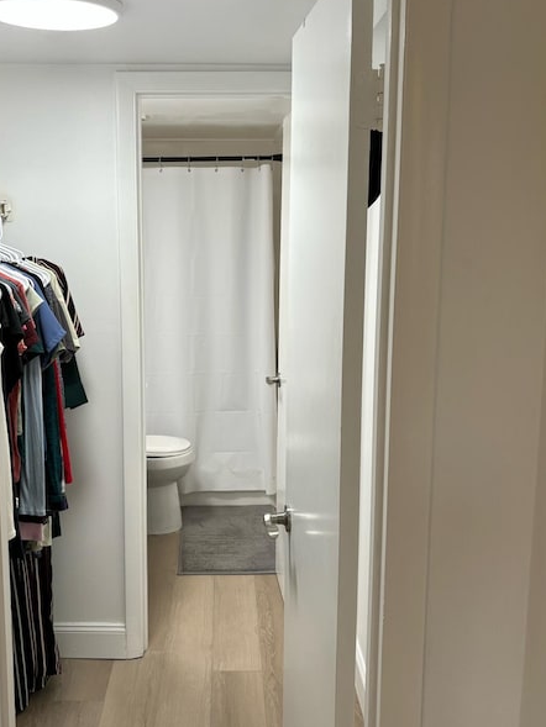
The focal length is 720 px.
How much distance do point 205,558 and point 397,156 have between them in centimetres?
290

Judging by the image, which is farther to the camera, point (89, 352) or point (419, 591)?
point (89, 352)

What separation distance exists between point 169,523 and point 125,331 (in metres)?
1.73

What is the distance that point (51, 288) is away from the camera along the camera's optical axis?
2.19 m

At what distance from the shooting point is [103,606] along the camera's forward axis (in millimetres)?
2657

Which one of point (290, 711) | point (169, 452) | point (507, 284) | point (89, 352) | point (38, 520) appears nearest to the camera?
point (507, 284)

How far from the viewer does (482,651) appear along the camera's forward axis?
1.19 m

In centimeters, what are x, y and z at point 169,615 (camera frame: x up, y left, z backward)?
(-107, 44, -304)

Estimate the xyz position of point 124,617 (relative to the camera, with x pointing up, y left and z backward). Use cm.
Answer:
(-95, 56, -267)

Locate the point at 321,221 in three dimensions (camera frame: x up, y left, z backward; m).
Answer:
(0.27, -0.09, -1.39)

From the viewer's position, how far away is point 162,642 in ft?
9.30

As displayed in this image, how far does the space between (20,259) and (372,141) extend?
131 cm

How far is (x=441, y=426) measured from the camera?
1.13 meters

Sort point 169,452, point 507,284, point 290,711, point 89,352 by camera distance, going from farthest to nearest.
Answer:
point 169,452 → point 89,352 → point 290,711 → point 507,284

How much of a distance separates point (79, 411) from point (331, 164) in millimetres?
1565

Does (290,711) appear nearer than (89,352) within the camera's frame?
Yes

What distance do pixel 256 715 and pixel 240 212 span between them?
261 cm

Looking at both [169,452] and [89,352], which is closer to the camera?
[89,352]

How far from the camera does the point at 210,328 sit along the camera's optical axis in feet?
13.5

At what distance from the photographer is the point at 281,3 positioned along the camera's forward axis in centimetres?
180

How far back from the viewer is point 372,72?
1.17 metres

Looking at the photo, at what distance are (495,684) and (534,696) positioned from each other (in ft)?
0.19

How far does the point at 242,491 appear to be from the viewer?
4.32 metres
